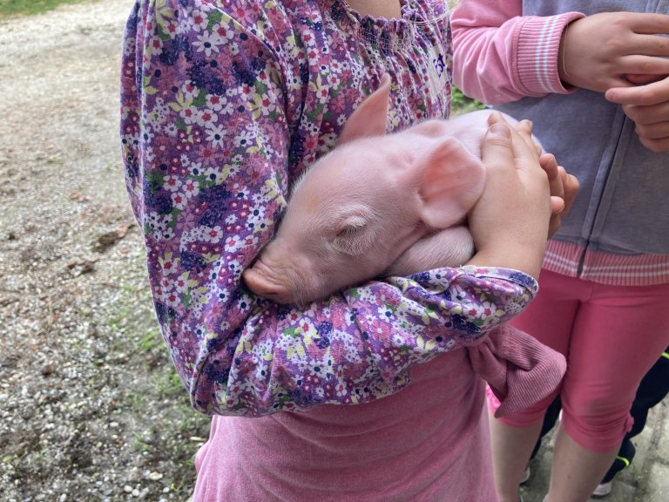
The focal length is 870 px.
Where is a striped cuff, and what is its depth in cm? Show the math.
Pixel: (542, 53)
Edge pixels: (536, 95), (547, 16)
Span in pixels = √((547 - 536)² + (95 - 16)²) = 80 px
Physical span ≈ 7.5 cm
Depth = focal length · physical span / span in pixels = 870 · 7.5 / 80 = 81.6 cm
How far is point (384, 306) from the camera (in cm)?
59.9
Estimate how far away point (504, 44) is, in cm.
84.1
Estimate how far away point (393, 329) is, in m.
0.587
